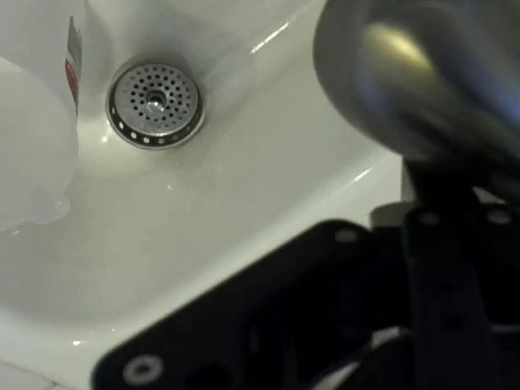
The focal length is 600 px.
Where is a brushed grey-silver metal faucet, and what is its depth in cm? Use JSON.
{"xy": [447, 78], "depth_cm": 14.1}
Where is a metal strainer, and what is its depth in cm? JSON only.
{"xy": [156, 97], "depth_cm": 52.8}
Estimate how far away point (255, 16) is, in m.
0.53
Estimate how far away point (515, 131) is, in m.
0.14
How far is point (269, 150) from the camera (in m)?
0.48
